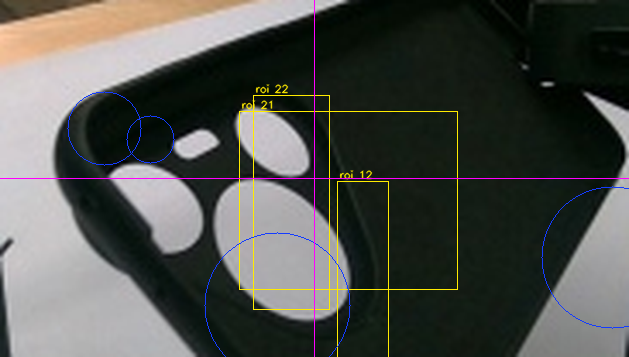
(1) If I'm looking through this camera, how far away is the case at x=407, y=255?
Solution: Depth: 15.0 centimeters.
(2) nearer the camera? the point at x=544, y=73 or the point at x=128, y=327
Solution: Going with the point at x=544, y=73.
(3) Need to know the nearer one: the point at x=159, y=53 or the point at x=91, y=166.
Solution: Closer: the point at x=91, y=166
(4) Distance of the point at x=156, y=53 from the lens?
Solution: Depth: 44.4 centimeters.
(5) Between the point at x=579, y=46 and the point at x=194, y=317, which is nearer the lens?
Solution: That would be the point at x=194, y=317.
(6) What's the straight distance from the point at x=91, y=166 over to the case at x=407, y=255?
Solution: 6.8 centimeters or so.
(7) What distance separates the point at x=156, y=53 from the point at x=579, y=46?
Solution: 28.4 centimeters
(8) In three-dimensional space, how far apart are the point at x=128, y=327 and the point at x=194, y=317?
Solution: They're about 16.4 centimeters apart.
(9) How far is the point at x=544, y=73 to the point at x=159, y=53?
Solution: It comes to 27.5 centimeters.
